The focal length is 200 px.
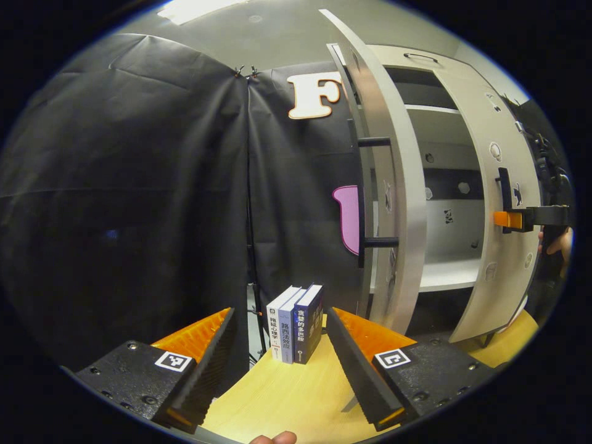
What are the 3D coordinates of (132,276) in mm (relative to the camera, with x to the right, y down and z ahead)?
(-385, 149, 333)

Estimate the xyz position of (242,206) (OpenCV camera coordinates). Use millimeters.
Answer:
(-189, -63, 671)

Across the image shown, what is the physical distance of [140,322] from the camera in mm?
322

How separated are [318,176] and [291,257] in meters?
0.356

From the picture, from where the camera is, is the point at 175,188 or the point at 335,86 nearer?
the point at 175,188

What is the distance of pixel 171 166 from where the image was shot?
43.9 centimetres

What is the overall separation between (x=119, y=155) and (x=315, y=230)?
66.4 cm

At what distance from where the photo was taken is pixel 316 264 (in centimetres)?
71.3

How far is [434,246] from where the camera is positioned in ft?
1.797

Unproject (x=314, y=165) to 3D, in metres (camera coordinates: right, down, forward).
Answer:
(0.069, -0.233, 0.690)

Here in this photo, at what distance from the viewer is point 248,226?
0.718 m

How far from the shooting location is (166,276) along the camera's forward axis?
1.387 feet

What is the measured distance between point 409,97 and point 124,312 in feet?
3.614

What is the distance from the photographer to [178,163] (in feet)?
1.505

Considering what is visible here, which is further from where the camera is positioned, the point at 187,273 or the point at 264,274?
the point at 264,274

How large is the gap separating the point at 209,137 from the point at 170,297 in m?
0.578

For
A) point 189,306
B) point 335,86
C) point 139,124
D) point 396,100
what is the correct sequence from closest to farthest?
point 396,100 < point 139,124 < point 189,306 < point 335,86

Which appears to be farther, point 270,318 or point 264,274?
point 264,274

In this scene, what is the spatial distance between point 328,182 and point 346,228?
191 millimetres

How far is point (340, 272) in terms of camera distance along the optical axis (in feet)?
2.266

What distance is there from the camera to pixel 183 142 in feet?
1.521

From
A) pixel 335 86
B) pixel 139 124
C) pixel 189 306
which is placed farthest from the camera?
pixel 335 86

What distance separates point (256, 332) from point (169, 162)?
0.830 m
